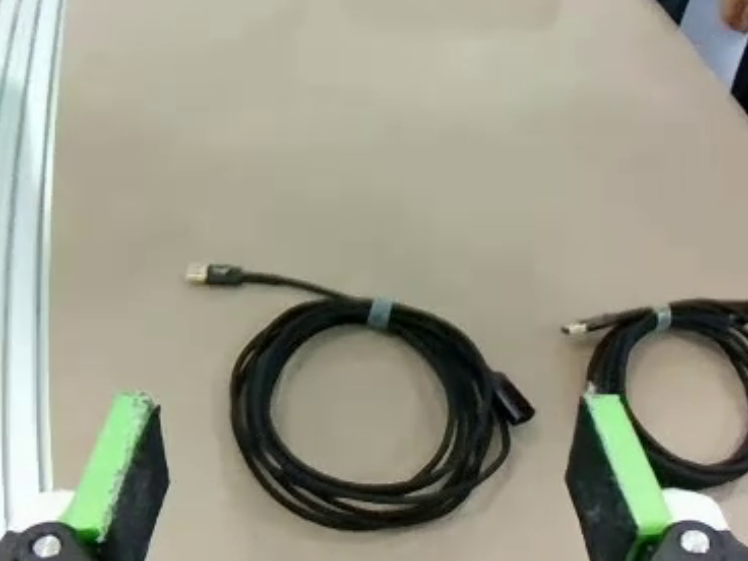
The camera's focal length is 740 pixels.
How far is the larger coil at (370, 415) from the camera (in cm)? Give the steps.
Actual size ≈ 16.1 cm
Opposite edges: (230, 384), (508, 447)
Size in the image = √((508 − 230)² + (447 − 384)²) = 285 px
Depth = focal length × actual size / size in the image = 740 × 16.1 / 285 = 41.8 cm
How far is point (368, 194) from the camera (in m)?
0.514
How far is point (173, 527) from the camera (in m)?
0.358
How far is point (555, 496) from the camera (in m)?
0.381
